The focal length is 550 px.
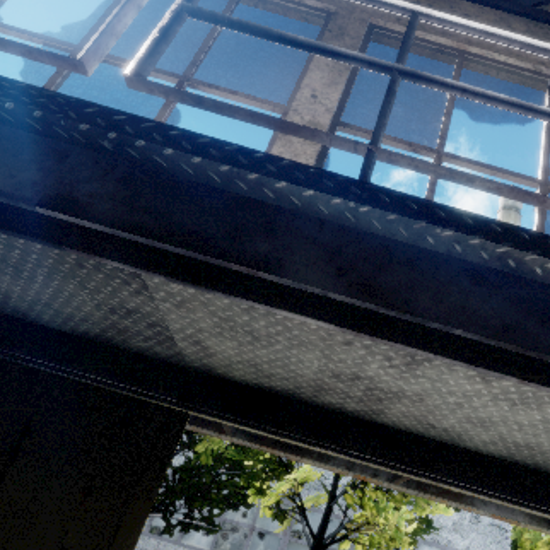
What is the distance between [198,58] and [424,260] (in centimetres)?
408

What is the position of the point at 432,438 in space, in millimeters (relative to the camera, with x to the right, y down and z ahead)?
(875, 868, 3026)

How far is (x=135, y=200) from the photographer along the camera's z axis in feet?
4.34

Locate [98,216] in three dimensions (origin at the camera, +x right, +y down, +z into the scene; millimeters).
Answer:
(-379, -143, 1309)

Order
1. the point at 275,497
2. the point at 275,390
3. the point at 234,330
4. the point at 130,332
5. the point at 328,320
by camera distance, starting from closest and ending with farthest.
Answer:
the point at 328,320
the point at 234,330
the point at 130,332
the point at 275,390
the point at 275,497

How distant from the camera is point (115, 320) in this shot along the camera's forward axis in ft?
9.13

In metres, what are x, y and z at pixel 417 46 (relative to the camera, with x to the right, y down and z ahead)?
(1.38, -2.23, 4.92)

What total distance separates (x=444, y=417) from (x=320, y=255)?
1.65 m

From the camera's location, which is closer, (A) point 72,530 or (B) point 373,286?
(B) point 373,286

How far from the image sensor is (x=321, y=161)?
430 centimetres

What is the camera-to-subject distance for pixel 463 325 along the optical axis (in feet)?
3.89

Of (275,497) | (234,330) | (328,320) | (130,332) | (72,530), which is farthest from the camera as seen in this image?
(275,497)

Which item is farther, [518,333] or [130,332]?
[130,332]

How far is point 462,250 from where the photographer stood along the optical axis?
3.99 ft

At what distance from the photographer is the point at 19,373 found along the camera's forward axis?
3.96 metres

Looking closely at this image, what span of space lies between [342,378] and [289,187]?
57.5 inches

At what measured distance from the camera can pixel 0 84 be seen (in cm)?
132

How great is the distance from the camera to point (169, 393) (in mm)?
3188

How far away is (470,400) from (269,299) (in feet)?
3.99

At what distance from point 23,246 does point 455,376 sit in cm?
165

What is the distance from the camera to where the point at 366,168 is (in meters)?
1.26

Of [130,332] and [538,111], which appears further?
[130,332]

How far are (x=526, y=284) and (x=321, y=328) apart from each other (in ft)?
2.95
